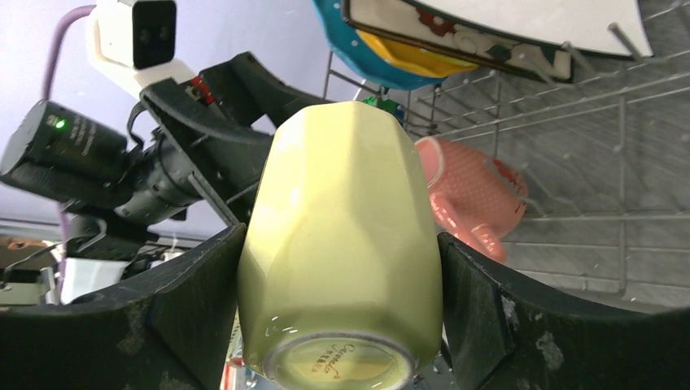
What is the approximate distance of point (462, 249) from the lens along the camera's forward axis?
117mm

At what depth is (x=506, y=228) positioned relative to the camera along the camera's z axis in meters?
0.313

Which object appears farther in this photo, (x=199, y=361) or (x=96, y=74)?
(x=96, y=74)

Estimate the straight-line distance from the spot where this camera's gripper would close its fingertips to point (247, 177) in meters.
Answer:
0.087

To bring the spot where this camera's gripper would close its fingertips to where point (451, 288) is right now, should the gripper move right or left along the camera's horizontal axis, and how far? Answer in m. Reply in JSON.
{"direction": "right", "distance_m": 0.039}

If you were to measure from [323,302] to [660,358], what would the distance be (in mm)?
71

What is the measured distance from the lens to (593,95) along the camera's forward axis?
1.073ft

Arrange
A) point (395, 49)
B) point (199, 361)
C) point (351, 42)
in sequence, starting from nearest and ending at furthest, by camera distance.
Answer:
1. point (199, 361)
2. point (395, 49)
3. point (351, 42)

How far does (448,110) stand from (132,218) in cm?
38.4

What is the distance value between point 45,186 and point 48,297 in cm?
54.7

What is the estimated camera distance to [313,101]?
273 mm

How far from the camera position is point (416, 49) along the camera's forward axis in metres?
0.344

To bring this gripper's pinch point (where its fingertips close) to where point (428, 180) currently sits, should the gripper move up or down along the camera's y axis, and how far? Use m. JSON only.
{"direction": "up", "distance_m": 0.029}

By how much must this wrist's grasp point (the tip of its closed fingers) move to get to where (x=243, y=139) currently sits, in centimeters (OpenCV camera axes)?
(-5.4, -4.8, 4.4)

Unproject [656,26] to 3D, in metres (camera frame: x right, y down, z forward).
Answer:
(0.262, -0.144, 0.296)

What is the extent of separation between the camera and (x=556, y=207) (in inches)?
13.33

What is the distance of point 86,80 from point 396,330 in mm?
636

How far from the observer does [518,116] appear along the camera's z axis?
381 mm

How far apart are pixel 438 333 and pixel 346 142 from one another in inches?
3.00

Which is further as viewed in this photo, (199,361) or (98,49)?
(98,49)

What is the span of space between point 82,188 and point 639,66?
17.83 inches

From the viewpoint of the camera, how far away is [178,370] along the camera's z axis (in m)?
0.088

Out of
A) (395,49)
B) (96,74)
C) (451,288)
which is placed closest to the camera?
(451,288)

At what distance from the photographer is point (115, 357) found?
64 millimetres

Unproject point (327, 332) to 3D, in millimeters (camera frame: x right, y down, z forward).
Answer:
(-5, 38, 99)

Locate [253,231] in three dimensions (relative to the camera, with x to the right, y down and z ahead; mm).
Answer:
(-32, 12, 122)

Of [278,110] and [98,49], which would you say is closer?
[98,49]
